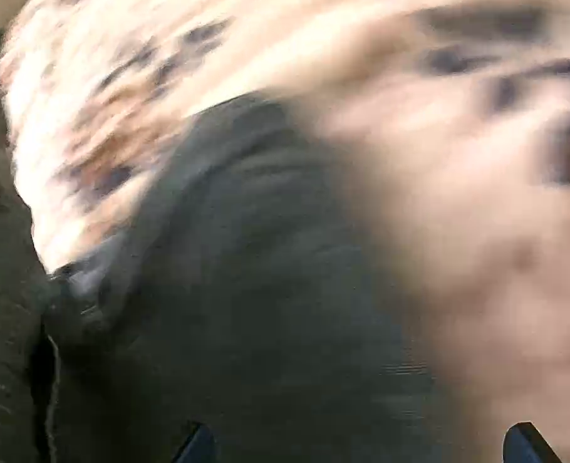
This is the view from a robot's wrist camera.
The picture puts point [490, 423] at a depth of 11.9cm.
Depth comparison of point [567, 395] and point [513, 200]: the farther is point [513, 200].
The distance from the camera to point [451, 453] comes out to 12.3cm.
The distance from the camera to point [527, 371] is 11.5cm.
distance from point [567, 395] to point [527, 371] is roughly 1.9cm
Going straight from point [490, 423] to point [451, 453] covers 2.1cm.
